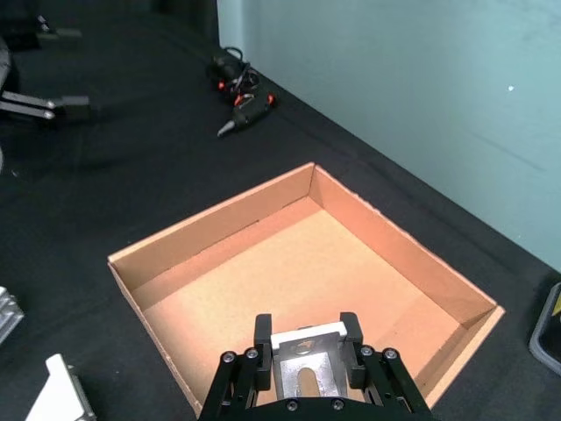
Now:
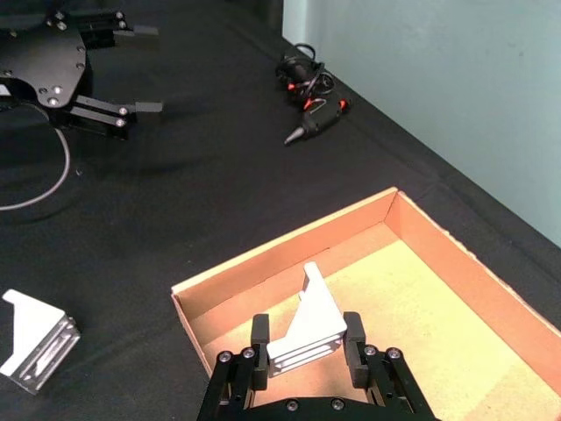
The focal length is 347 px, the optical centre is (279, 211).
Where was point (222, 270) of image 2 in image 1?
[155, 240]
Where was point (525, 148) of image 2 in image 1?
[440, 132]
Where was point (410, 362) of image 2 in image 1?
[331, 306]
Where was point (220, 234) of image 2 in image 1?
[158, 217]
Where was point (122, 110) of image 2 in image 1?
[49, 104]
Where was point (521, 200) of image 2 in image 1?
[443, 178]
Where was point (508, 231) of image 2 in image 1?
[417, 196]
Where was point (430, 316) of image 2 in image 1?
[349, 268]
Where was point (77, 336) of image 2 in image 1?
[20, 315]
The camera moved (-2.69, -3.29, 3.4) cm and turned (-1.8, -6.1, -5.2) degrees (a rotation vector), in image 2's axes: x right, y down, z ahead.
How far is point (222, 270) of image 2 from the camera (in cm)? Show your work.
Same point in image 1: (155, 240)
Lens distortion: small
Without the rotation = (155, 240) rotated by (1.8, 6.1, 5.2) degrees = (194, 219)
Disparity in y = 219 - 270 = -51 px
Pixels from centre = 219 - 211 = 8 px
Depth = (focal length * move down - pixels from centre * move ahead) / disparity = (347 * (-3.29) - 8 * 3.4) / (-51) = (-1141.63 - 27.2) / (-51) = -1168.83 / (-51) = 22.9 cm
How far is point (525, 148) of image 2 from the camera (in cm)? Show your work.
Same point in image 1: (440, 132)
Lens distortion: small
Without the rotation = (440, 132) rotated by (1.8, 6.1, 5.2) degrees = (496, 133)
Disparity in x = 496 - 525 = -29 px
Pixels from centre = 496 - 279 = 217 px
Depth = (focal length * move right - pixels from centre * move ahead) / disparity = (347 * (-2.69) - 217 * 3.4) / (-29) = (-933.43 - 737.8) / (-29) = -1671.23 / (-29) = 57.6 cm
